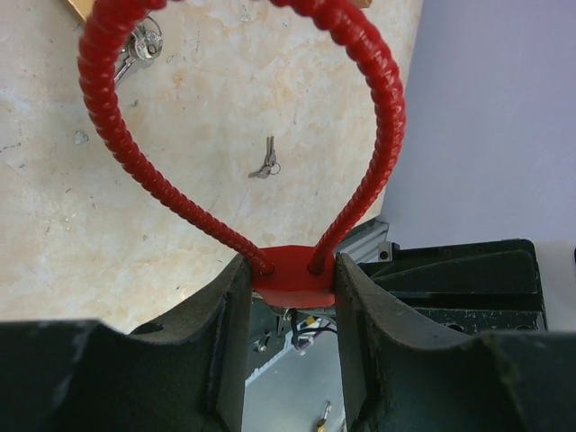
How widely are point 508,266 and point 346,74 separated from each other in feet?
1.18

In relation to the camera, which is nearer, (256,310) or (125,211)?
(125,211)

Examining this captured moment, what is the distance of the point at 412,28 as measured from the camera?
60.9cm

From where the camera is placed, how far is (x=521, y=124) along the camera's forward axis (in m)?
0.60

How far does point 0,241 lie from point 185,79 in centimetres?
16.2

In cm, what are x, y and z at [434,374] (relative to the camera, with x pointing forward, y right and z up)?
(4.8, 1.9, -2.2)

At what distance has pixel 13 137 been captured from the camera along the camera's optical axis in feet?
0.62

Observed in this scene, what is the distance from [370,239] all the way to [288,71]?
0.44m

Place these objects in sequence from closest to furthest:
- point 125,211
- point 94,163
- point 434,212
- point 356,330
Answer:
point 356,330 < point 94,163 < point 125,211 < point 434,212

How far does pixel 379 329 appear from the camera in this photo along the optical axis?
0.232 ft

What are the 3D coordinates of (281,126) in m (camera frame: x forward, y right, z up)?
(0.381, -0.012, 0.097)

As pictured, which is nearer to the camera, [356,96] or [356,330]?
[356,330]

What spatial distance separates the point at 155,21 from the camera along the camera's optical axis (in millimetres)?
235

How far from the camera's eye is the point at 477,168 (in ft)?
2.14

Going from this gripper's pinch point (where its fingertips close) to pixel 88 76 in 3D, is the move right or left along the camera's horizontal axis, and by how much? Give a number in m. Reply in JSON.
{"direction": "left", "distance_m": 0.040}

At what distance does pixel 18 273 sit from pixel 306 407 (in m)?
0.61

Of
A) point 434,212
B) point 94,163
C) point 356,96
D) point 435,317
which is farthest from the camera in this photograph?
point 434,212

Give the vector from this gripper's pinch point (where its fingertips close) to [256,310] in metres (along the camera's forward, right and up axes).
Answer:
(0.284, -0.046, -0.097)

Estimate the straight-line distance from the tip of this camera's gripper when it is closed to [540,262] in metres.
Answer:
0.14

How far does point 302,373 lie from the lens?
61.7 cm

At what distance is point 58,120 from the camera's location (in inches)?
8.04

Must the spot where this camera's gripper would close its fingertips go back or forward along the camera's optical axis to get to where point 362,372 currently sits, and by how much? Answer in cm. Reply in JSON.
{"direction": "back", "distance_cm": 6.9}

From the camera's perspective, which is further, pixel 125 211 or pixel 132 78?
pixel 125 211

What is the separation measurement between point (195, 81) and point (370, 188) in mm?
229

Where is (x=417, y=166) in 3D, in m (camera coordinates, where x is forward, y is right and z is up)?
(0.710, 0.252, 0.100)

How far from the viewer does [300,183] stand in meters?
0.45

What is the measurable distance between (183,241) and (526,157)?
597 mm
